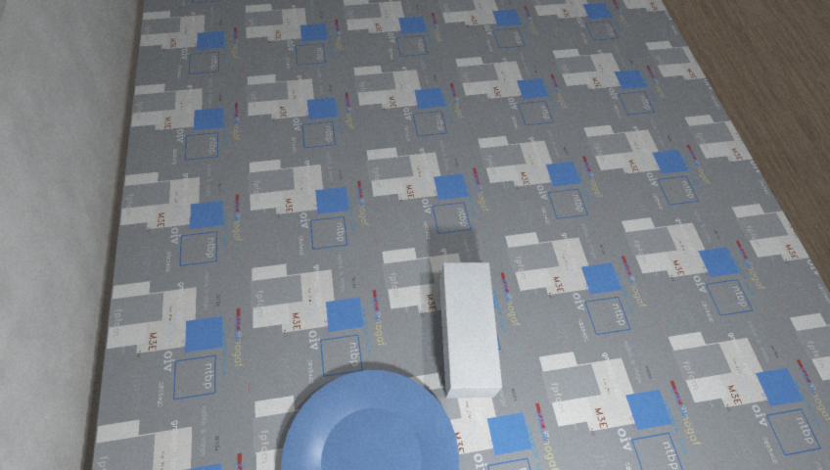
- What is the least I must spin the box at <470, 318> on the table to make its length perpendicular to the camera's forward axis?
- Around 88°.
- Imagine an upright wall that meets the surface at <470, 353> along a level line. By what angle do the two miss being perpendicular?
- Around 0°.
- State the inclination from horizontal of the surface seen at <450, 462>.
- Around 12°.
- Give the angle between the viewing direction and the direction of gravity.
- Around 29°.
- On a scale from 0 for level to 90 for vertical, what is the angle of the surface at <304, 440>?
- Around 12°.
